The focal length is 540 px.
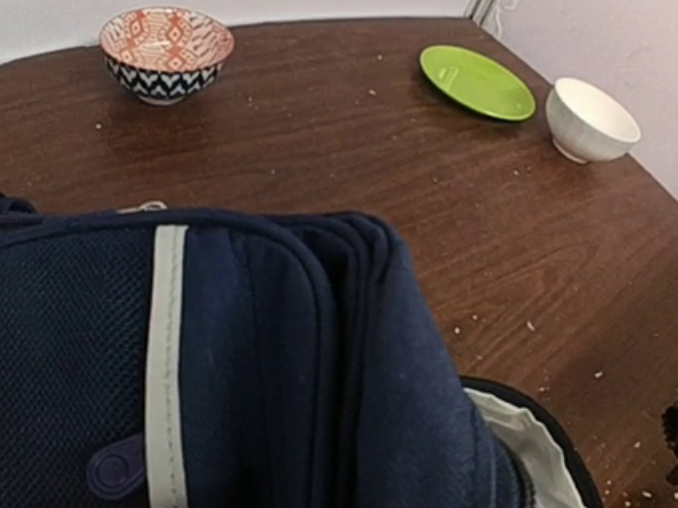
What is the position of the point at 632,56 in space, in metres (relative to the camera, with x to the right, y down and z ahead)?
(0.417, -0.293, 0.667)

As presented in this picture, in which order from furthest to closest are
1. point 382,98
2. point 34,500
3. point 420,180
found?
point 382,98 → point 420,180 → point 34,500

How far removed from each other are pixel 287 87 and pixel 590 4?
19.86 inches

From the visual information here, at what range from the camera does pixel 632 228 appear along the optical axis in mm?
532

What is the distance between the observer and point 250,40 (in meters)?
0.567

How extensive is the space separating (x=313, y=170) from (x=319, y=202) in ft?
0.128

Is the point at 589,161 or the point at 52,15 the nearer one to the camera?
the point at 52,15

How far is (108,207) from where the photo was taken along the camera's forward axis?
365 millimetres

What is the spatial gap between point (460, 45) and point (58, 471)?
73.7 centimetres

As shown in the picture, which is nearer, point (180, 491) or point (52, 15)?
point (180, 491)

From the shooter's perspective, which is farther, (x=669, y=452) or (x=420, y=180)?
(x=420, y=180)

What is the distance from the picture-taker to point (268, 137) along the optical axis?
18.19 inches

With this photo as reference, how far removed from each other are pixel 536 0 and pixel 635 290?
54.2 cm

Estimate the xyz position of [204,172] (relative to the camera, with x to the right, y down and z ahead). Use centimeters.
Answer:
(-10.6, -6.4, 41.4)

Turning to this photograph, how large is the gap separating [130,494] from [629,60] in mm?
806

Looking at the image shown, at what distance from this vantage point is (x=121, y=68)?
1.295 ft

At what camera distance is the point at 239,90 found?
0.500m

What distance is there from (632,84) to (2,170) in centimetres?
77.7

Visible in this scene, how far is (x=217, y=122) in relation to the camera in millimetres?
458

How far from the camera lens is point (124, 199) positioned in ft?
1.230

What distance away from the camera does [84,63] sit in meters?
0.468

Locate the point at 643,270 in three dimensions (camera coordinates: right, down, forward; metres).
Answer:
(0.309, 0.015, 0.489)

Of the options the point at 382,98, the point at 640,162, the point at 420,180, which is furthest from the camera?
the point at 640,162
